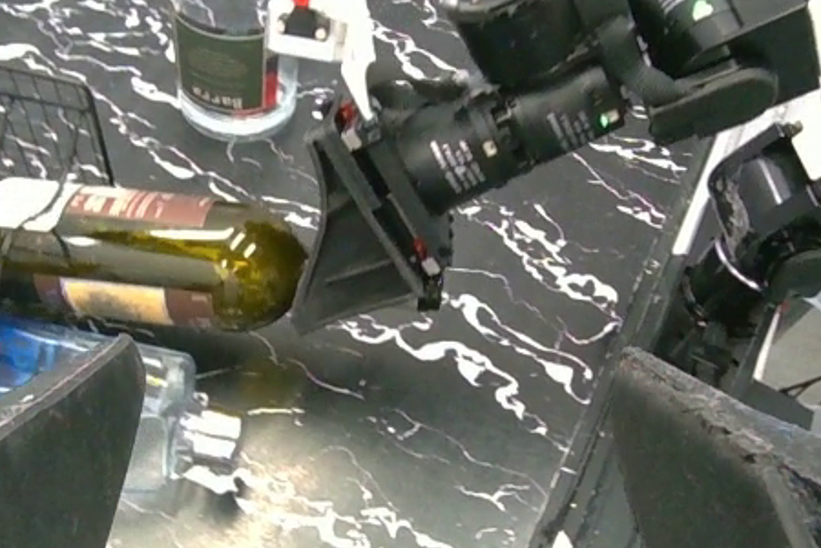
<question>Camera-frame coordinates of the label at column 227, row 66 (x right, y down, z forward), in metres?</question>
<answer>(-0.108, -0.136, 0.552)</answer>
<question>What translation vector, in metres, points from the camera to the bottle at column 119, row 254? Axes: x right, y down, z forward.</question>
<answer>(-0.140, -0.004, 0.422)</answer>
